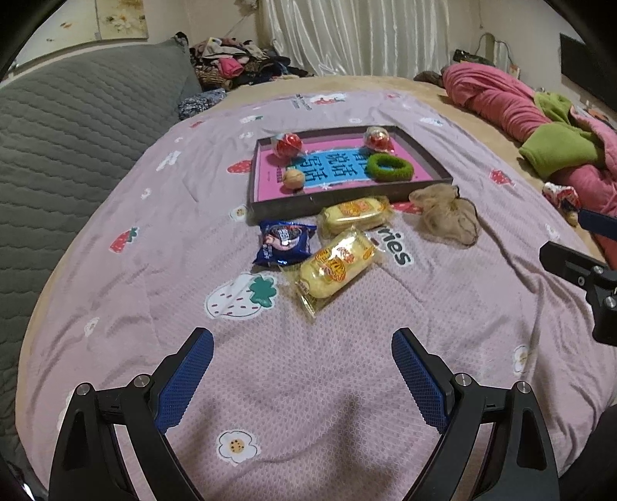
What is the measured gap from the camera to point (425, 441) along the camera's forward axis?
0.124 m

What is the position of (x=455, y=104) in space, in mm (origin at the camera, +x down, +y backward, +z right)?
(-699, -709, 660)

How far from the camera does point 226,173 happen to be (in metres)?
0.414

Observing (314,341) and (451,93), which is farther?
(451,93)

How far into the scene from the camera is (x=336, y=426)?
145mm

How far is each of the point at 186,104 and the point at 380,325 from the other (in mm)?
1350

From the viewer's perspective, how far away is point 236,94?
110.2 centimetres

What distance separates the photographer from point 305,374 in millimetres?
177

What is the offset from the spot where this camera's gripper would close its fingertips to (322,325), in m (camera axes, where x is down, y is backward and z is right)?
(0.019, -0.076, 0.016)

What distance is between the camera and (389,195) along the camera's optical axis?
30.7 cm

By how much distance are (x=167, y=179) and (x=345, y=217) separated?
400 millimetres

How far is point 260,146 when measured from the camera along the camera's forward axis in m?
0.444

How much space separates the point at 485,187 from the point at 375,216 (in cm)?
24.4

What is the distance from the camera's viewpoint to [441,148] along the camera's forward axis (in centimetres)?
41.2

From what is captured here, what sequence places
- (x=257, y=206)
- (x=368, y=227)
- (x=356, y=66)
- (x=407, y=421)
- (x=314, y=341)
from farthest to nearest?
(x=356, y=66) > (x=257, y=206) > (x=368, y=227) > (x=314, y=341) > (x=407, y=421)

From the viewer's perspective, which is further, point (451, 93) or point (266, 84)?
point (266, 84)

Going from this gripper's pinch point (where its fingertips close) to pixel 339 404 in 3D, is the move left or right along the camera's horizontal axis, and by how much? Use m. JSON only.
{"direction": "right", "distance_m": 0.026}

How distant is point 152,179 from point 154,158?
0.145 meters

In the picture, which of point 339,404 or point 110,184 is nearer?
point 339,404

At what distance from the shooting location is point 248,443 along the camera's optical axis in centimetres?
14.2

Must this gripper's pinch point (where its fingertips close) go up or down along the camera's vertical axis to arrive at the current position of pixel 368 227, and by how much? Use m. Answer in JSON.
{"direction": "up", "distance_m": 0.079}

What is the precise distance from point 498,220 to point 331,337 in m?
0.296

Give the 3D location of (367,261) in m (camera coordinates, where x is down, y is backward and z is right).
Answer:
(-0.003, -0.225, 0.061)

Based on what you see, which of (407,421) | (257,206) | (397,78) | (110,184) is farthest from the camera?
(397,78)

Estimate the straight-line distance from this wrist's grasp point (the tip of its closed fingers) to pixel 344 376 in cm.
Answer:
7.5

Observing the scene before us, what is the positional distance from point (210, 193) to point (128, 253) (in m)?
0.170

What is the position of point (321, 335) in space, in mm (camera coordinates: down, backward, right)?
(62, -200, 14)
